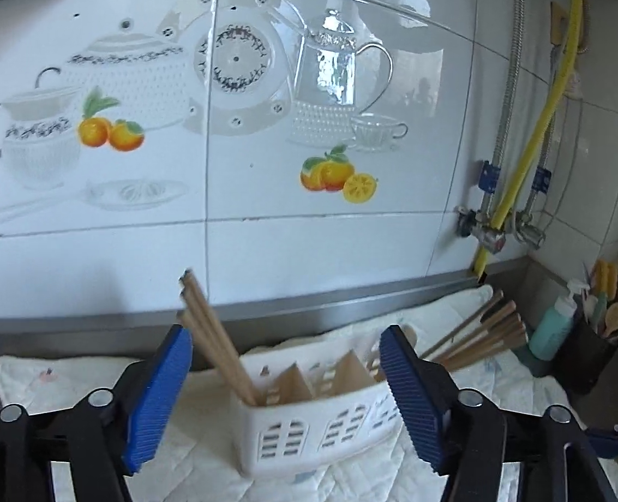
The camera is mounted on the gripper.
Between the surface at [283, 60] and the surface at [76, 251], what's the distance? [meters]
0.288 m

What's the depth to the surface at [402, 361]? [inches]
4.0 in

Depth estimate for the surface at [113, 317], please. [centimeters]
33.4 cm

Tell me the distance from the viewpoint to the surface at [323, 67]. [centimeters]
30.5 cm

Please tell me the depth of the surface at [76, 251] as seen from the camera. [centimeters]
29.0 cm

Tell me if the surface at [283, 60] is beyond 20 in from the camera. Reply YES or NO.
NO

